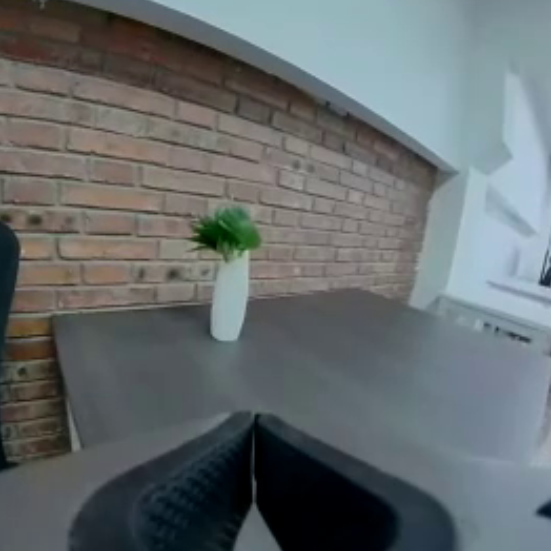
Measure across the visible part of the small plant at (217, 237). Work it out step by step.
Actual span ~ 12.9 cm
Endpoints: (196, 247), (254, 221)
Span in pixels = sqrt((254 - 196)**2 + (247 - 221)**2) = 64 px
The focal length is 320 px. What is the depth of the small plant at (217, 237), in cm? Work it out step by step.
Distance = focal length * actual span / span in pixels = 320 * 12.9 / 64 = 64.5 cm
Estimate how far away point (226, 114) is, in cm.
81.8
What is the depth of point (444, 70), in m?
1.28
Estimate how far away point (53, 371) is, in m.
0.68
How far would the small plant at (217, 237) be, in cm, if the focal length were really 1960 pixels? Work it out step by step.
Distance = focal length * actual span / span in pixels = 1960 * 12.9 / 64 = 395.1 cm
